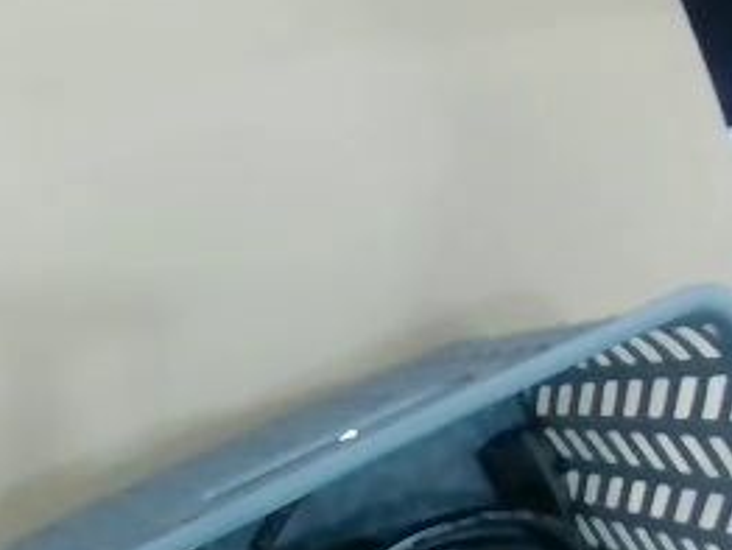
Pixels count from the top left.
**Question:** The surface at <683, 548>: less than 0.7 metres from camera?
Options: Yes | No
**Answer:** Yes

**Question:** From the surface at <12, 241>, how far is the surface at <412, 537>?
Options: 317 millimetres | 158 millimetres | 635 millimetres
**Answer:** 158 millimetres

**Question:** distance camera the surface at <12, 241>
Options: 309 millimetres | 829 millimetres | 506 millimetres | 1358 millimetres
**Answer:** 309 millimetres

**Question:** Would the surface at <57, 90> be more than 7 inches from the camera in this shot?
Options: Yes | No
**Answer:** Yes

